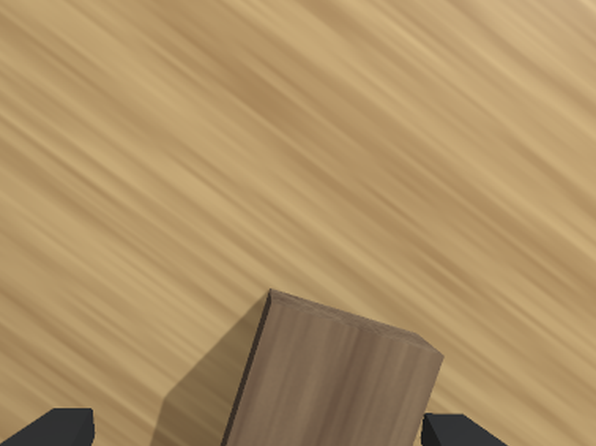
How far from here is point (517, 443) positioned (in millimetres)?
124

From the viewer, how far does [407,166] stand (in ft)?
0.395

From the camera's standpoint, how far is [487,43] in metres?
0.121

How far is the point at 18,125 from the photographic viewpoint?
0.115 m

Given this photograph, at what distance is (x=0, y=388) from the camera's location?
0.116m

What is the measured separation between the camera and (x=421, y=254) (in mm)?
121

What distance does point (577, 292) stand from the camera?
0.406 ft

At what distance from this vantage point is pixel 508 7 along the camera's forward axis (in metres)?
0.121

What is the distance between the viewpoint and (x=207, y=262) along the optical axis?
0.118 m
